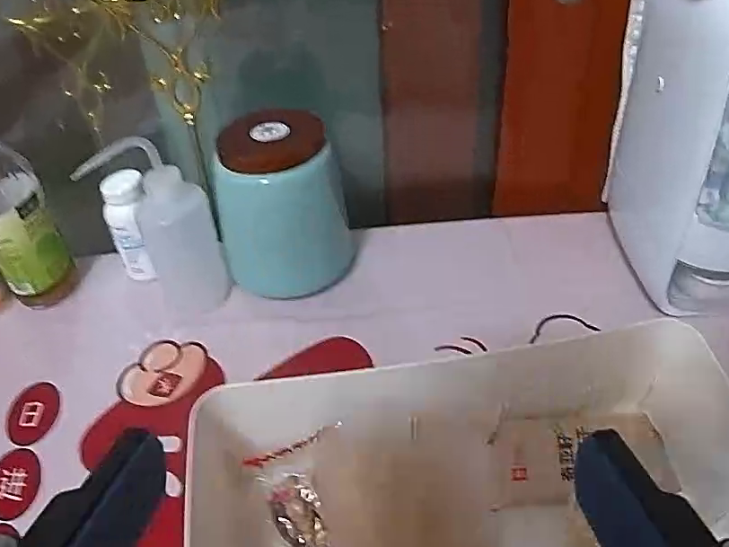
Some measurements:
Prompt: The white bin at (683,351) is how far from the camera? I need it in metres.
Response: about 0.315 metres

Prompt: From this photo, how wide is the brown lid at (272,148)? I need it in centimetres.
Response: about 8.7 centimetres

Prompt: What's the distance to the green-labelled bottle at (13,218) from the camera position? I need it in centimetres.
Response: about 41.1 centimetres

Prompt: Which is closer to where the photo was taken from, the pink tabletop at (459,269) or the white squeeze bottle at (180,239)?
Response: the white squeeze bottle

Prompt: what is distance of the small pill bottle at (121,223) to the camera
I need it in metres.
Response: about 0.453 metres

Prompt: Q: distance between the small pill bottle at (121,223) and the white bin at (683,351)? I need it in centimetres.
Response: about 45.4 centimetres

